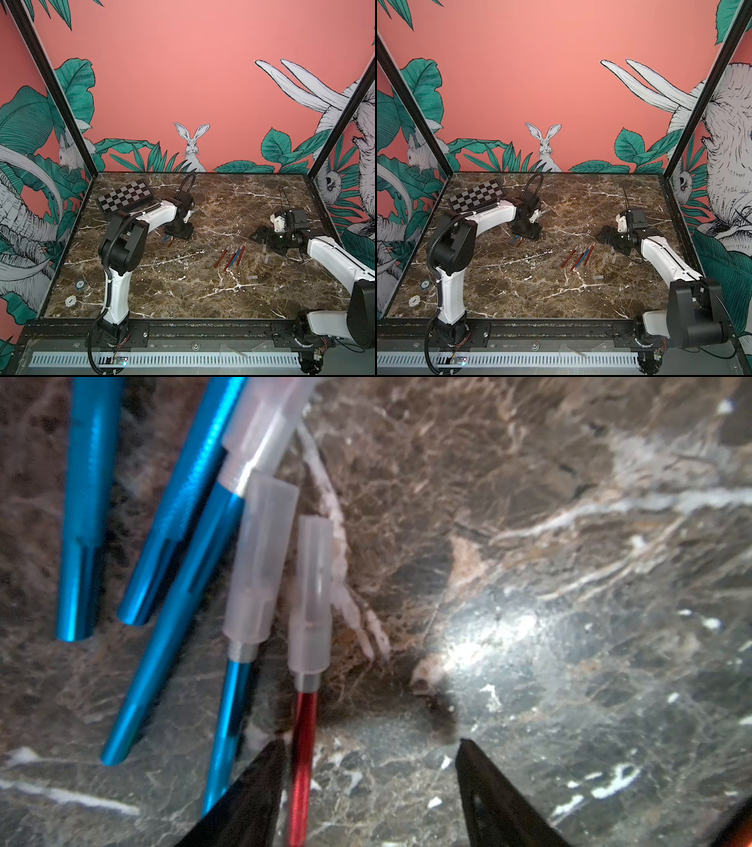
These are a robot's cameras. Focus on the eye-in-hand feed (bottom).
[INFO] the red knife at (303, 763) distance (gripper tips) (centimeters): 2.3
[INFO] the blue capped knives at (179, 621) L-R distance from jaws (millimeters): left: 53
